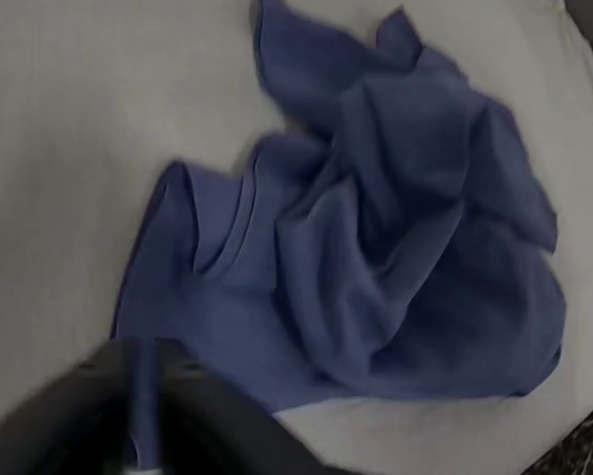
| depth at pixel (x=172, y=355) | 97mm |
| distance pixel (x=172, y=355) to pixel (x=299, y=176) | 148mm |
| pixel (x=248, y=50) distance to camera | 248mm |
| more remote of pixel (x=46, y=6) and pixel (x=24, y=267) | pixel (x=46, y=6) |
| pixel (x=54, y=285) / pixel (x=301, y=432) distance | 132mm |
